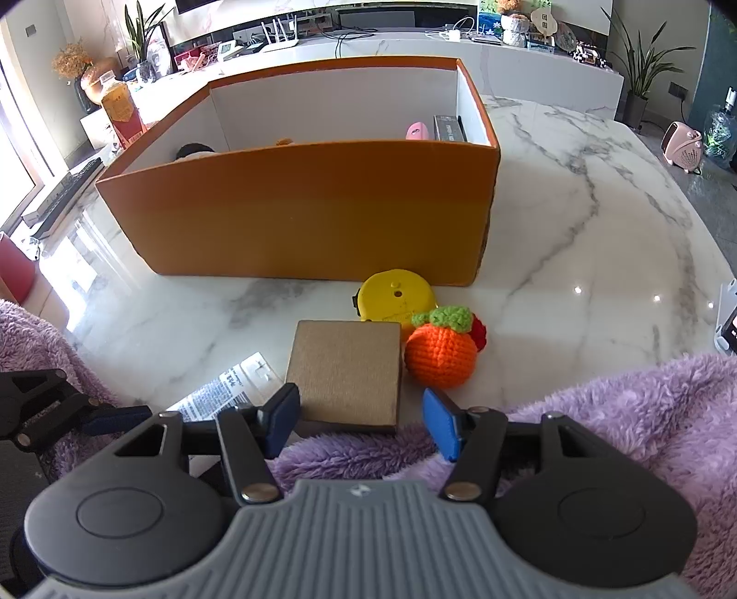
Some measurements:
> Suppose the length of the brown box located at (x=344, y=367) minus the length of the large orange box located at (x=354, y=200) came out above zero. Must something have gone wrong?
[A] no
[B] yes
B
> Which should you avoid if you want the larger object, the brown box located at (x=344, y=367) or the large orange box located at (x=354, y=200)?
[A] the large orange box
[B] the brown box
B
